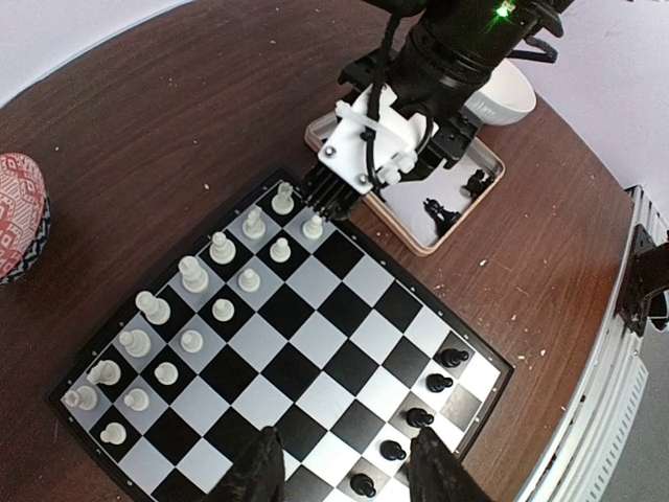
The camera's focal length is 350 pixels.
sensor-to-board near (314, 340) distance: 254 mm.
pixel (95, 248)-pixel (82, 15) closer to camera: Pixel (95, 248).
nearest to cam (pixel (494, 443)|pixel (268, 437)): Pixel (268, 437).
pixel (114, 296) depth value: 240 mm.
pixel (189, 40) depth: 349 mm.
pixel (272, 458) distance to camera: 83 mm.
